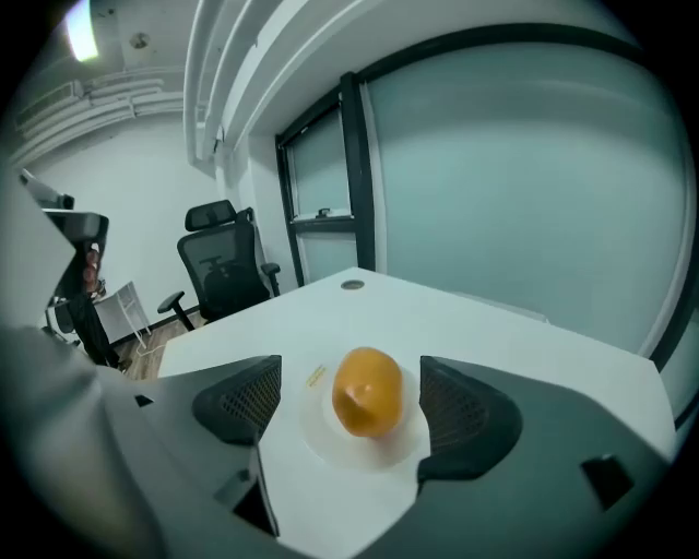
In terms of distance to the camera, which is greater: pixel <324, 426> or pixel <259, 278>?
Pixel <259, 278>

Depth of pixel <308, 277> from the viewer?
About 180.6 cm

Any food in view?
Yes

